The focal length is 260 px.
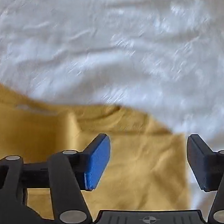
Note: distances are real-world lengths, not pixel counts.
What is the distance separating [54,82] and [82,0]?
20.2cm

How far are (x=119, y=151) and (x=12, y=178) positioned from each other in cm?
26.4

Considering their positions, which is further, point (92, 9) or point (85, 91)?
point (92, 9)

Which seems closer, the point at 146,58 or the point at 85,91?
the point at 85,91

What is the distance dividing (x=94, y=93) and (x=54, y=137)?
96 millimetres

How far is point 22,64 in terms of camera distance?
1.101ft

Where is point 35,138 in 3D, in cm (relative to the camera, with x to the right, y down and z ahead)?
(-9.1, 3.2, 29.7)

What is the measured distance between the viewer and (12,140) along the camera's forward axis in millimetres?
281

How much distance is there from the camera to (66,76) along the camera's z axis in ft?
1.193

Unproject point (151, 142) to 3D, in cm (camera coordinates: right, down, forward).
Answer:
(5.7, 4.5, 37.7)

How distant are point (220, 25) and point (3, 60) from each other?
2.238 feet

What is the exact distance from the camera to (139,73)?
43.7cm

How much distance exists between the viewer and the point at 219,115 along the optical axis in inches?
19.45

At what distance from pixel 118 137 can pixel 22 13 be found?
9.48 inches

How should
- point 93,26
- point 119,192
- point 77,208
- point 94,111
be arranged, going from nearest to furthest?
1. point 77,208
2. point 119,192
3. point 94,111
4. point 93,26

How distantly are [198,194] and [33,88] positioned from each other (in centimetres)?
29.2

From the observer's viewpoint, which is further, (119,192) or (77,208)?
(119,192)

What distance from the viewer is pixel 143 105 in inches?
16.00

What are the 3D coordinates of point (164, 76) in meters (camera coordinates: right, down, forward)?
(0.097, -0.066, 0.471)

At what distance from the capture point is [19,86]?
322 millimetres

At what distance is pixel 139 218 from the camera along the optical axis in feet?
0.211

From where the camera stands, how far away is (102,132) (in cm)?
34.9

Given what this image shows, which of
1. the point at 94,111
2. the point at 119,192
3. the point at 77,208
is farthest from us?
the point at 94,111
